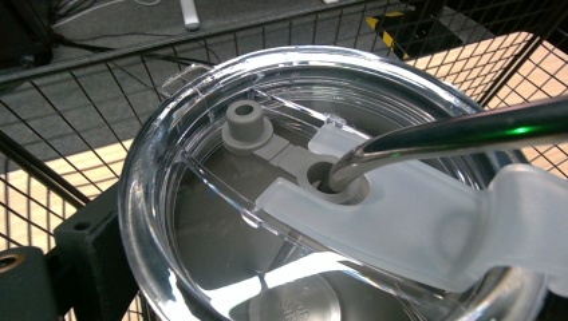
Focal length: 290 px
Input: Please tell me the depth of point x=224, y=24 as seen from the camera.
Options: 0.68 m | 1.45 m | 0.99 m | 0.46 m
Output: 1.45 m
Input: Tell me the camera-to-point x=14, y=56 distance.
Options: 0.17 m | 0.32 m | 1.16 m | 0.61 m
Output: 1.16 m
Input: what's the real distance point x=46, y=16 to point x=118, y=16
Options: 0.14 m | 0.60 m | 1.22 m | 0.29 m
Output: 0.29 m
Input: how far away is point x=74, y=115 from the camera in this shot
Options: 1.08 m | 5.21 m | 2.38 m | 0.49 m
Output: 1.08 m
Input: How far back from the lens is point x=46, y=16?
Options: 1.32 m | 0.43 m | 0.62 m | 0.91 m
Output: 1.32 m
